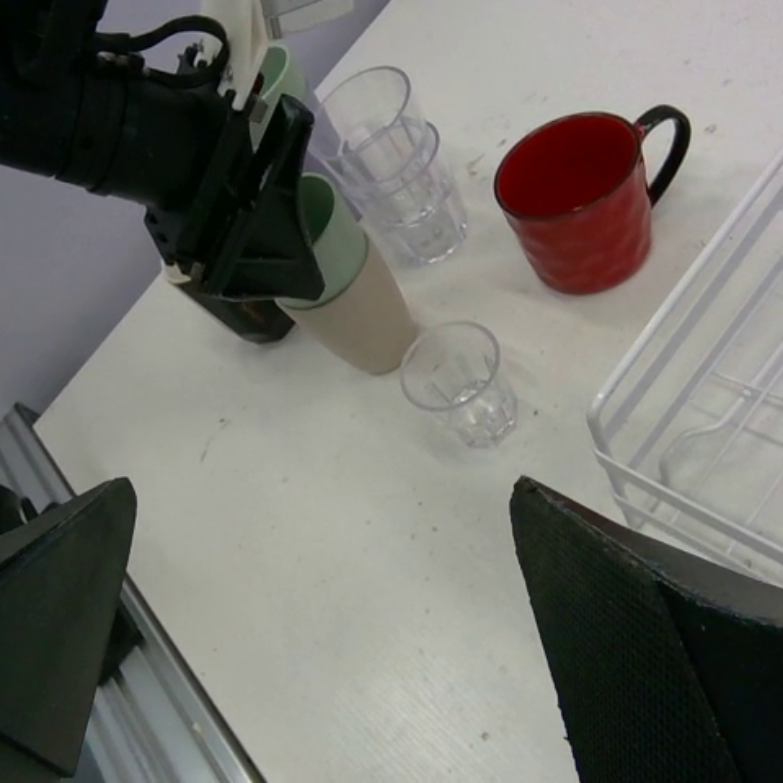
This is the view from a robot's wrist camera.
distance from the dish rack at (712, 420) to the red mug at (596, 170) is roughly 0.183m
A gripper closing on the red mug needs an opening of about 0.098m.
